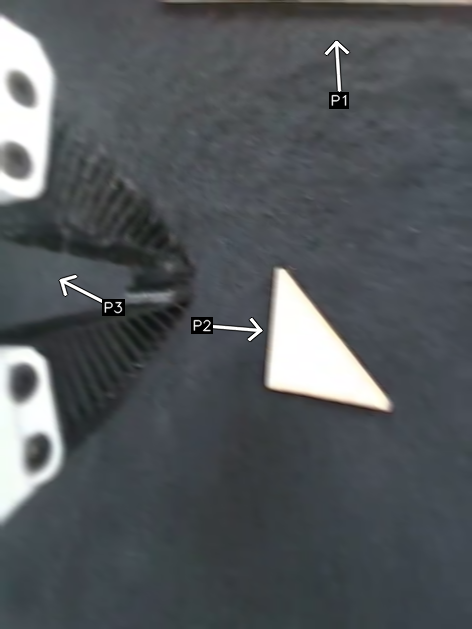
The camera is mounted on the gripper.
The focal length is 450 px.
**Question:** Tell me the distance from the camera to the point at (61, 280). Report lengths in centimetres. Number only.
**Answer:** 18.1

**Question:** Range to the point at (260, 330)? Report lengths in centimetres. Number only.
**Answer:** 14.4

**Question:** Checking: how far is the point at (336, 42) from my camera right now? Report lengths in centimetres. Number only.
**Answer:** 13.4

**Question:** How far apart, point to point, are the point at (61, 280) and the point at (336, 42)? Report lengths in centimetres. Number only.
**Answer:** 13.1

